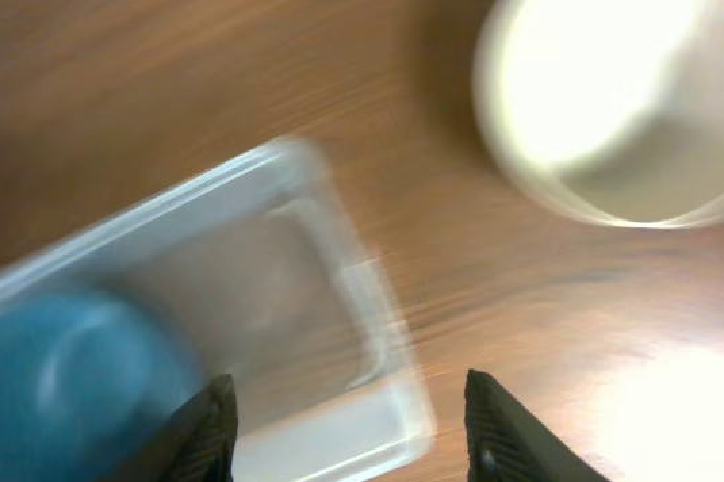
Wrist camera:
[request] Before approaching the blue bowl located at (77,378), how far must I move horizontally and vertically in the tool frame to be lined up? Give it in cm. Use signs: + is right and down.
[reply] -19.9, 16.2
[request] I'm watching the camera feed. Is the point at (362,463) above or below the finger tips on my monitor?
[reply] below
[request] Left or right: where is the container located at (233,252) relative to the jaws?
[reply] left
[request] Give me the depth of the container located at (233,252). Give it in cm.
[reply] 33.9
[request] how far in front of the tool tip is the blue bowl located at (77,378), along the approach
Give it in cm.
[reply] 18.1
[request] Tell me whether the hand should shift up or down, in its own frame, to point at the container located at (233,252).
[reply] down
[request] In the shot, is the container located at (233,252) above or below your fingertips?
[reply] above
